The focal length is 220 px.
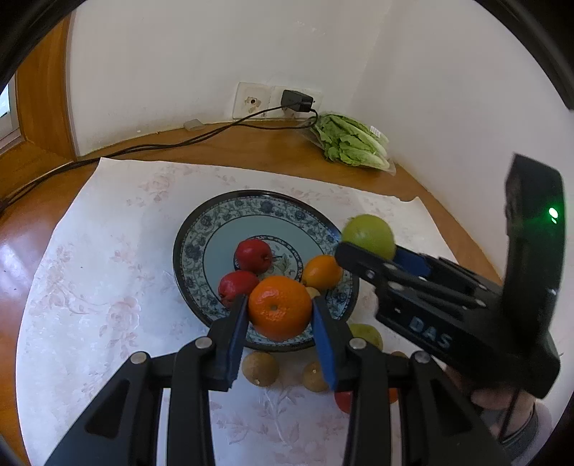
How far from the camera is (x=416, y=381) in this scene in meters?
0.053

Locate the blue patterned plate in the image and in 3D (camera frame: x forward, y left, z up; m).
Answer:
[201, 247], at (0.194, 0.069, -0.002)

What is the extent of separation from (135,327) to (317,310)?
0.457ft

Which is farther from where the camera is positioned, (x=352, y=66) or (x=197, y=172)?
(x=352, y=66)

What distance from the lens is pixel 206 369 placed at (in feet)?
0.223

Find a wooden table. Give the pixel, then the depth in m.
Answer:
(251, 151), 0.353 m

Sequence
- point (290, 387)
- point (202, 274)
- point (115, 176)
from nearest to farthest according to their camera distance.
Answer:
point (290, 387), point (202, 274), point (115, 176)

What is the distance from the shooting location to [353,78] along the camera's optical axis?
19.65 inches

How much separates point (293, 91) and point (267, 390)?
54.6 centimetres

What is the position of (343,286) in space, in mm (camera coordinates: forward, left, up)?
(205, -64, -39)

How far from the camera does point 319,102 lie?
513mm

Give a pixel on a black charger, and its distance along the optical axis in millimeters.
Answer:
(296,100), 406 millimeters

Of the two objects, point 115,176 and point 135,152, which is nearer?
point 115,176

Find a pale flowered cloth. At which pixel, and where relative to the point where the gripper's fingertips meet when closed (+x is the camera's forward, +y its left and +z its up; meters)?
(100,287), offset (0.015, 0.154, -0.002)

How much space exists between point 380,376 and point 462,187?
0.628 m

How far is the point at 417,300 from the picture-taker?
81 millimetres

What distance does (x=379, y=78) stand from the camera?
0.470 meters

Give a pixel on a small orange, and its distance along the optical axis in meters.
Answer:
[321, 272], 0.186 meters

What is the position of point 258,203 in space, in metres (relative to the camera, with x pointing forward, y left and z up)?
(0.246, 0.021, 0.048)

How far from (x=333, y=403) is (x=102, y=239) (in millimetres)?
263

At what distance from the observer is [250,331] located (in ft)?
0.522

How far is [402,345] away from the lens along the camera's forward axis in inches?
7.52
